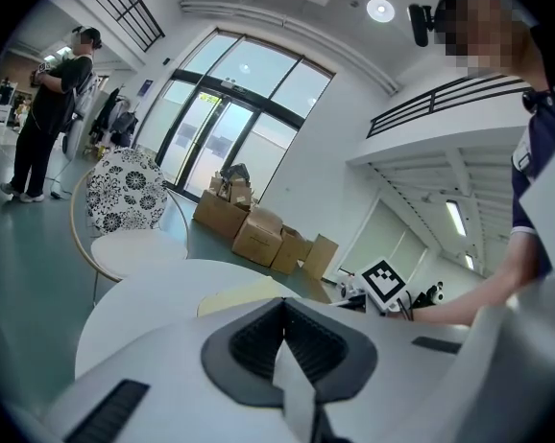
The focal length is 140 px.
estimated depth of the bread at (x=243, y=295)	0.22 m
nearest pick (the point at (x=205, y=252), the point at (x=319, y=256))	the point at (x=205, y=252)
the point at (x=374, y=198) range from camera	3.05 m
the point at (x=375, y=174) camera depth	2.91 m
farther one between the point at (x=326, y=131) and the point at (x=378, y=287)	the point at (x=326, y=131)
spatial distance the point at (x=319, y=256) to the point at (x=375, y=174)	2.32 m
